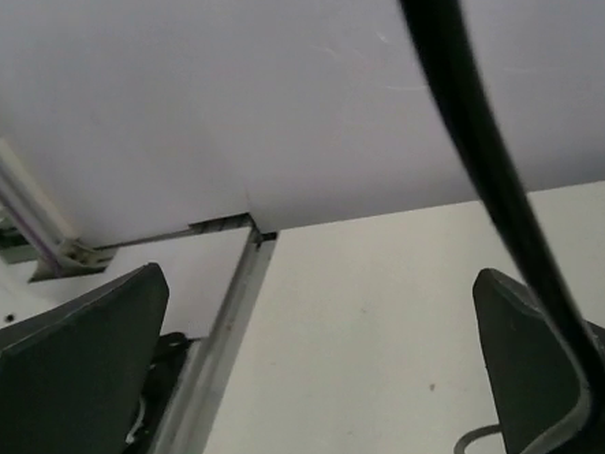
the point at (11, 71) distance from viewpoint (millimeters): 680
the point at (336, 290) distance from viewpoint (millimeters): 592
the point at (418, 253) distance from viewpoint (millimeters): 589
